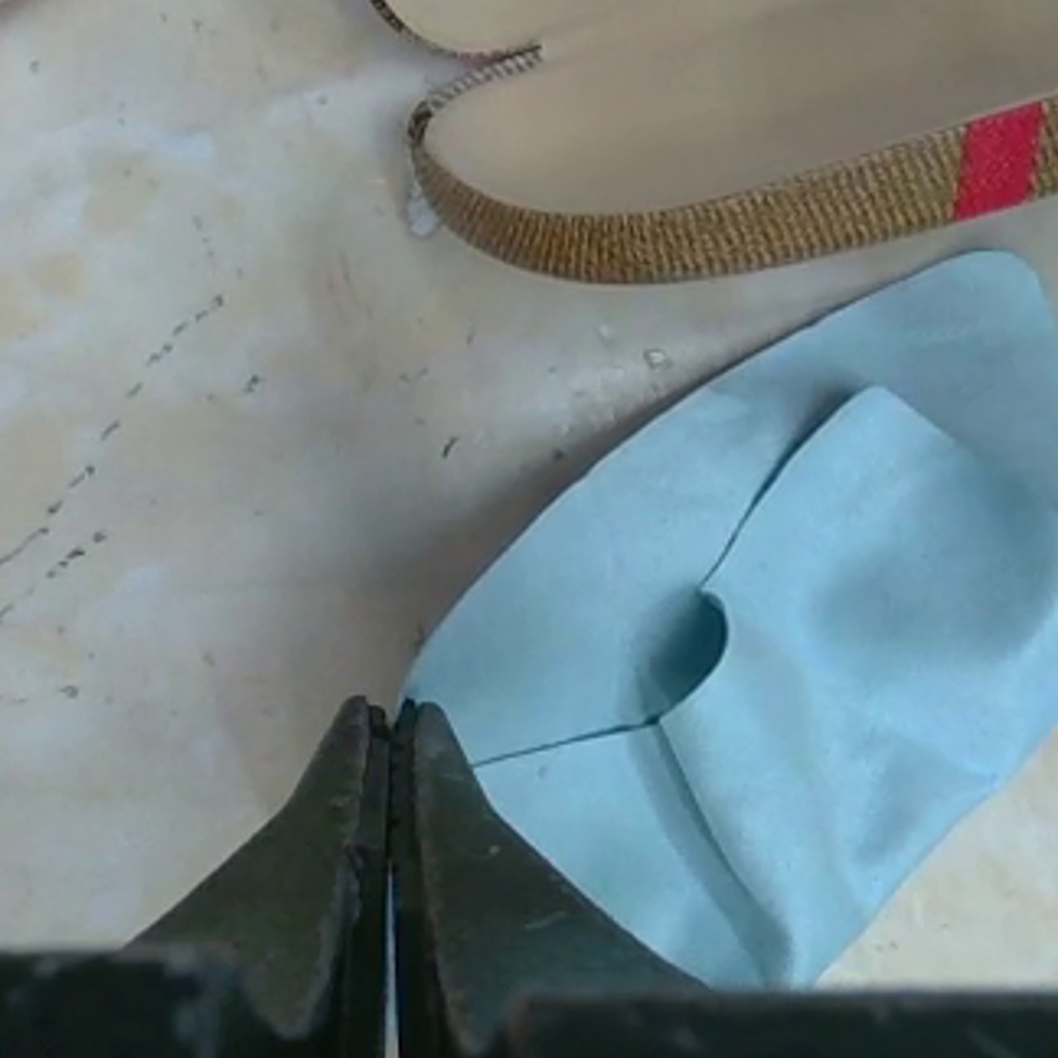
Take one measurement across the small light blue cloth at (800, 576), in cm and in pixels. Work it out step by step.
Real size ≈ 7.3 cm
Opposite edges: (644, 427), (1008, 775)
Size in the image = sqrt((1008 - 644)^2 + (775 - 427)^2) = 504 px
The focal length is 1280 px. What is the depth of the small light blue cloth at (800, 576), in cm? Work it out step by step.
Distance from the camera = focal length * real size / size in the image = 1280 * 7.3 / 504 = 18.5 cm
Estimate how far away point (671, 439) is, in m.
0.18
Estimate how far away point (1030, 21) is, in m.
0.19
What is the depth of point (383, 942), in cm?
8.8
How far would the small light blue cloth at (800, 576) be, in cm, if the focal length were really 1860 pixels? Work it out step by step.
Distance from the camera = focal length * real size / size in the image = 1860 * 7.3 / 504 = 26.9 cm
